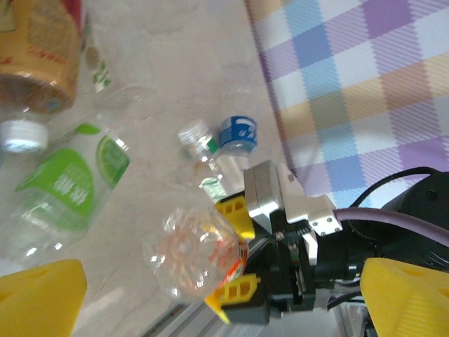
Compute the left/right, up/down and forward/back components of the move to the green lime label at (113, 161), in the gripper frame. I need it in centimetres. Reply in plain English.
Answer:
In the end effector's frame, the offset from the fingertips to the green lime label at (113, 161) is 9.6 cm left, 2.8 cm down and 15.5 cm forward.
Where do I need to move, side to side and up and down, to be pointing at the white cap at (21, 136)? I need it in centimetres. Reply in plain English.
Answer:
Lining up the fingers on the white cap at (21, 136) means moving them 14.8 cm left and 0.5 cm up.
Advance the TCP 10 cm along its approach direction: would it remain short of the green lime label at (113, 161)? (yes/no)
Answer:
yes
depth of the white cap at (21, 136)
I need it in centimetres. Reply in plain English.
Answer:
From the look of it, the white cap at (21, 136) is 20.2 cm from the camera.
